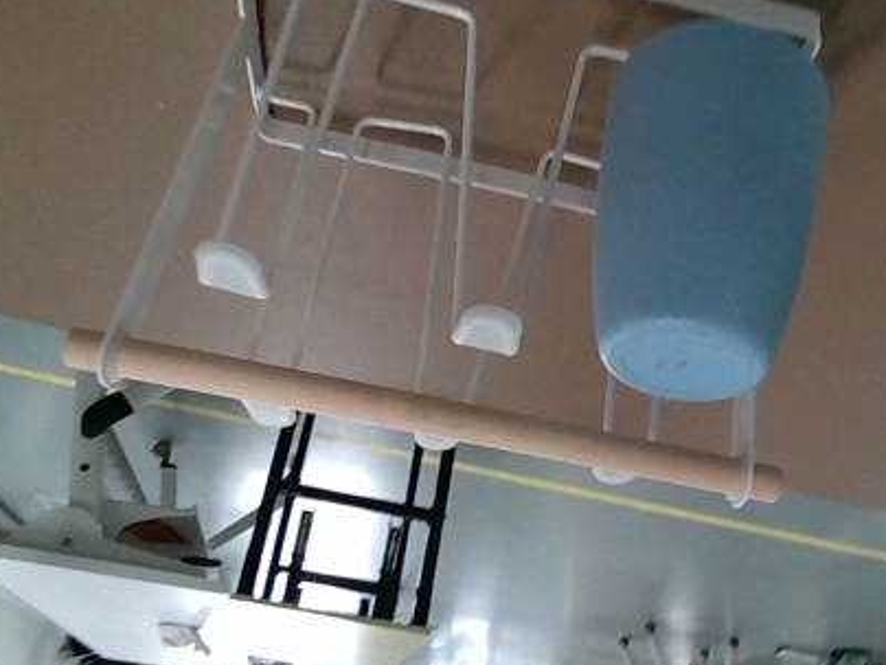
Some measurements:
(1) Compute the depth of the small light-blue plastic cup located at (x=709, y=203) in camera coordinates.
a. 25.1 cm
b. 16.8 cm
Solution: a. 25.1 cm
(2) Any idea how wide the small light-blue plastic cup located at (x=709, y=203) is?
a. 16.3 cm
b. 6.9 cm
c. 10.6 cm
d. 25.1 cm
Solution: b. 6.9 cm
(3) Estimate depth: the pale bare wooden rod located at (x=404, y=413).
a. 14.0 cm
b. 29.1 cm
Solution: b. 29.1 cm
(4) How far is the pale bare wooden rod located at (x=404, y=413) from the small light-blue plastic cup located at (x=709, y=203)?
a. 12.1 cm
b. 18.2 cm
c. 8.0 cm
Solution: a. 12.1 cm
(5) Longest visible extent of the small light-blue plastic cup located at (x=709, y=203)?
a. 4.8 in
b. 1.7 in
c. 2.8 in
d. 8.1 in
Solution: a. 4.8 in
